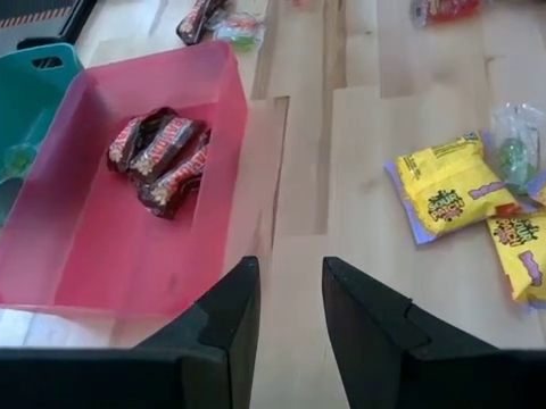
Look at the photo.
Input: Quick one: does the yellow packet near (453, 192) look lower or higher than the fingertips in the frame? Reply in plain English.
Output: In the frame, the yellow packet near (453, 192) appears higher than the fingertips.
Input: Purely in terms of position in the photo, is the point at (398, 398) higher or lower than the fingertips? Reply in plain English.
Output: In the photo, the point at (398, 398) appears lower than the fingertips.
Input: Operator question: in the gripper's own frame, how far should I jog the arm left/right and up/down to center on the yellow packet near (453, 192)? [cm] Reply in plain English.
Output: To center the yellow packet near (453, 192) on the tool axis, the gripper moves 12.5 cm right and 2.1 cm down.
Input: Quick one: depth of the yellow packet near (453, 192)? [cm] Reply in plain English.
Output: It's roughly 25.5 cm from the lens.
